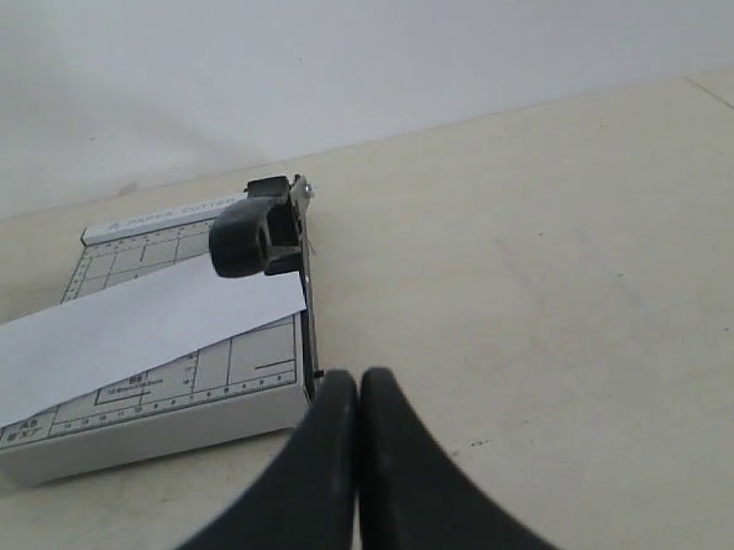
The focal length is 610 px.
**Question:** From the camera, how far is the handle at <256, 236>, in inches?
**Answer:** 7.9 inches

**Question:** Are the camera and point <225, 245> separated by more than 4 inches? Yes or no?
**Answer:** yes

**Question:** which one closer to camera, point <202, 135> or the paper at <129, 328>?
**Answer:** the paper at <129, 328>

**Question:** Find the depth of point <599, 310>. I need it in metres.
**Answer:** 0.387 metres

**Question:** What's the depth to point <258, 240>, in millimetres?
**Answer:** 201 millimetres

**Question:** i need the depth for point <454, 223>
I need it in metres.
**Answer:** 0.491 metres

